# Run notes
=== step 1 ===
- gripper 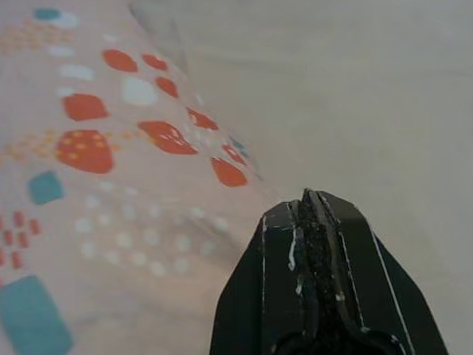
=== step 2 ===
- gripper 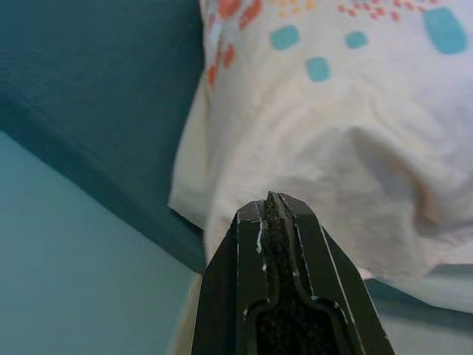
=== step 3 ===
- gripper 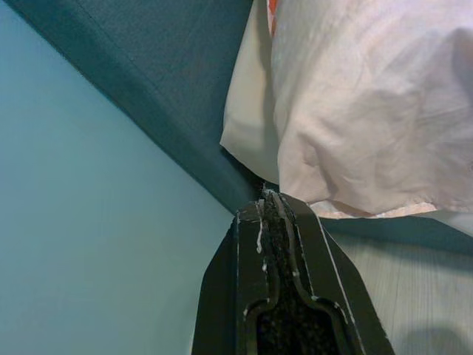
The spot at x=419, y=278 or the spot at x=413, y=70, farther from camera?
the spot at x=419, y=278
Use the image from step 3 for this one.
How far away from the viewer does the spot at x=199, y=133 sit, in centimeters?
46.9 cm
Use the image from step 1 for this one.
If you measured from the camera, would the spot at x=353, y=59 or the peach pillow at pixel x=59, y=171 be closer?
the peach pillow at pixel x=59, y=171
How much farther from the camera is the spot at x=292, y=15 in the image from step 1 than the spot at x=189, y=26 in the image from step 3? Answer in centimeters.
11.3 cm
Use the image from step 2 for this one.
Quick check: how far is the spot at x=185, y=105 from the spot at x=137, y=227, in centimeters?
23.8 cm
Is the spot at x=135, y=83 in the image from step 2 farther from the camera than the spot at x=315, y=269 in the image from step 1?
yes
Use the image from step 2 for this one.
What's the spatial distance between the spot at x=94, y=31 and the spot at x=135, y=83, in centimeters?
8.2 cm
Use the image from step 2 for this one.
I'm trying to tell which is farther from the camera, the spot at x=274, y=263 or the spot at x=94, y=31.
the spot at x=94, y=31
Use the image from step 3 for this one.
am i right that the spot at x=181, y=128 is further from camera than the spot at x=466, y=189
yes
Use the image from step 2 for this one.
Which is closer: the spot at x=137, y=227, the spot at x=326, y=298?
the spot at x=326, y=298
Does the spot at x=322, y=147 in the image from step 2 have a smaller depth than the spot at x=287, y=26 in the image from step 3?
yes
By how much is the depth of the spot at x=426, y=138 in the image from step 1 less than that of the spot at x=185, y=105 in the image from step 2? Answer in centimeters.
16.3 cm
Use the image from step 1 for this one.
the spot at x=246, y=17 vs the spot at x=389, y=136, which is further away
the spot at x=246, y=17
